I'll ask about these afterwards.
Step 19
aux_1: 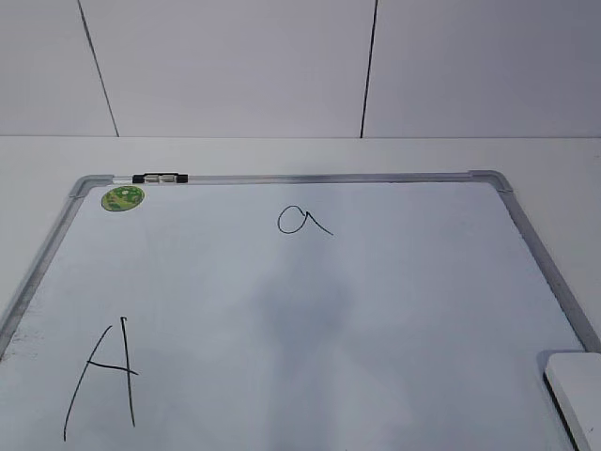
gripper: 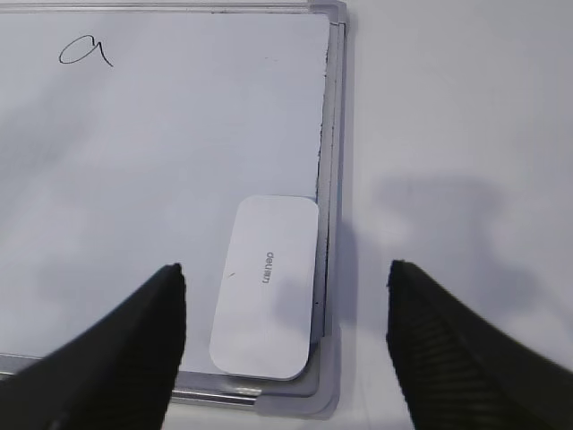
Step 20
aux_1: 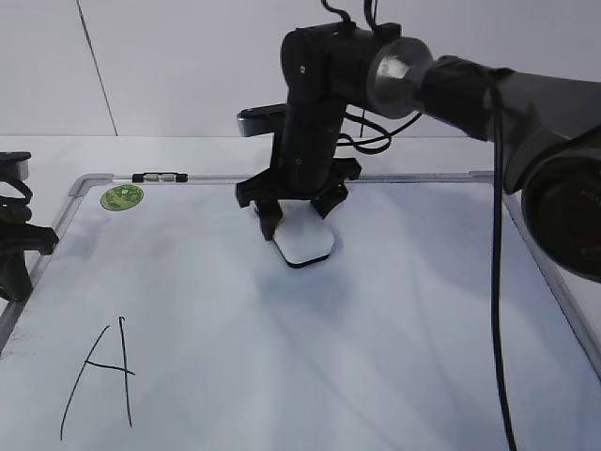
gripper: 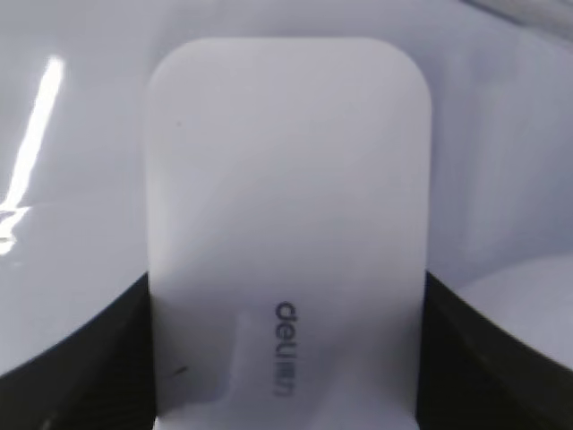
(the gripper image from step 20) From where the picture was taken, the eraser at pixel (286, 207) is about 9.5 centimetres away.
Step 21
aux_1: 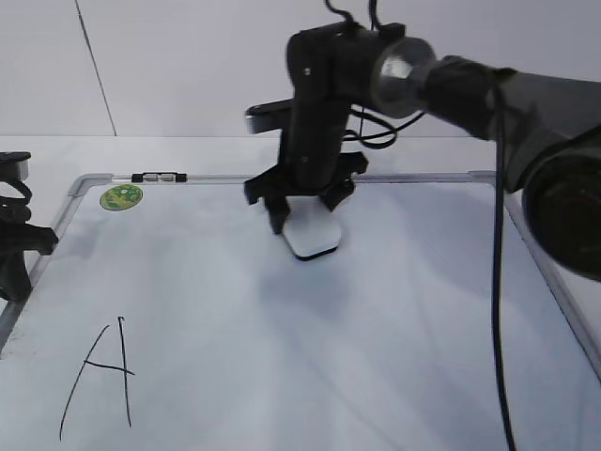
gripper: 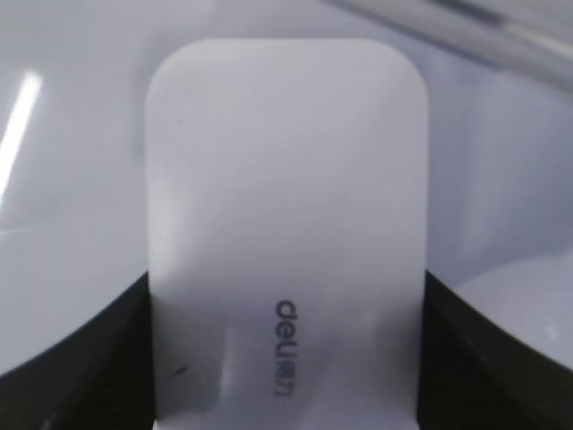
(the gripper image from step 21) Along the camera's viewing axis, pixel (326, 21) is 11.1 centimetres out.
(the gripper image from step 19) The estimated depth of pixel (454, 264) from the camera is 33.5 centimetres.
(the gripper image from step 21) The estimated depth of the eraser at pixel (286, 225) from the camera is 9.5 centimetres.
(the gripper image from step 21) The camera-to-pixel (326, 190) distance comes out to 9.4 centimetres.
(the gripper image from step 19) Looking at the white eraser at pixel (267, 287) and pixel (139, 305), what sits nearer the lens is pixel (139, 305).
